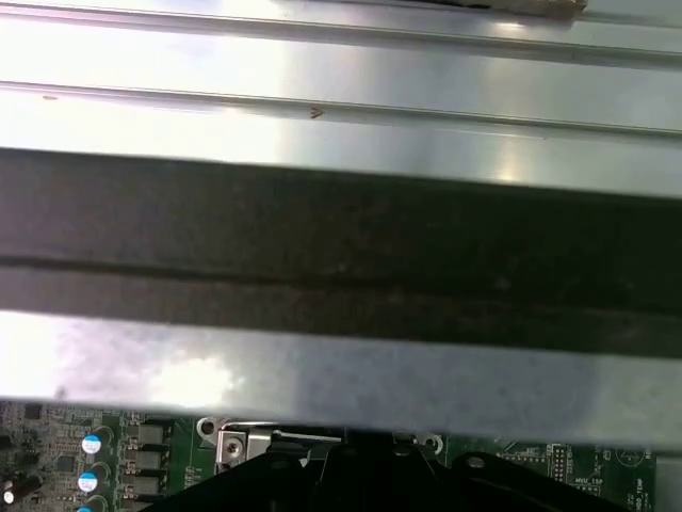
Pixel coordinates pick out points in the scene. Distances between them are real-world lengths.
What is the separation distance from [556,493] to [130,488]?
0.164 meters

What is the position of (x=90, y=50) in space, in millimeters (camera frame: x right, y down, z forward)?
(-124, -105, 208)

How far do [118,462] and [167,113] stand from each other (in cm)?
16.2

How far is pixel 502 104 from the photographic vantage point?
0.208 m

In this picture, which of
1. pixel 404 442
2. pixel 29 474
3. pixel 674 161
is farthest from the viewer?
pixel 674 161

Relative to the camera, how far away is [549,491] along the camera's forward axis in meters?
0.090

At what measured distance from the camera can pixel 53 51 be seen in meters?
0.208

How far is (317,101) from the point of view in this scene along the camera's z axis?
0.688 ft

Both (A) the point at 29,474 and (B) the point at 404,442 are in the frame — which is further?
(A) the point at 29,474

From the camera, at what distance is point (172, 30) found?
209mm

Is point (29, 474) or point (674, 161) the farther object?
point (674, 161)

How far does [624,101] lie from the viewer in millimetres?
207

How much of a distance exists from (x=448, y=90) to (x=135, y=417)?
20.7cm

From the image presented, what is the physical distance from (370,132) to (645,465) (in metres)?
0.192

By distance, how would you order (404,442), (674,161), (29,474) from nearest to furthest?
(404,442) < (29,474) < (674,161)

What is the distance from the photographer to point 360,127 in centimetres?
21.1

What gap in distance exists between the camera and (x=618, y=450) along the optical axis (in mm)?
177

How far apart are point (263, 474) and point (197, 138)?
0.550 ft

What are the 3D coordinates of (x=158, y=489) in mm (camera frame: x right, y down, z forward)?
(-74, 93, 171)

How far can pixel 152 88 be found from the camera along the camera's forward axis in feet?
0.684

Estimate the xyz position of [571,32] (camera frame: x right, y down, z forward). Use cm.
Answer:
(11.6, -11.4, 20.8)

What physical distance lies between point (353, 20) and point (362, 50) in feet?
0.053

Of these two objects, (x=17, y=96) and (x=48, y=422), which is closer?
(x=48, y=422)
